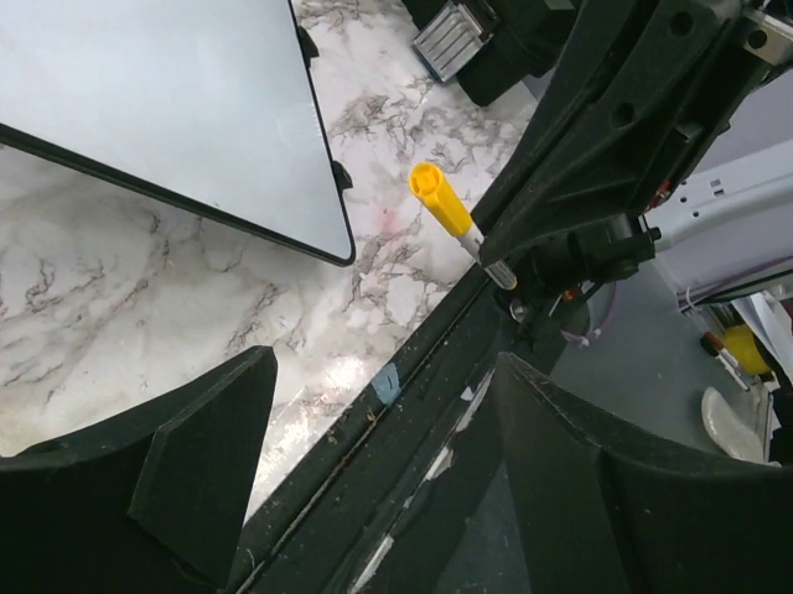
For the whiteboard versus the small yellow cap, the deeper object is the whiteboard.
The width across the small yellow cap works out to 1.2 centimeters.
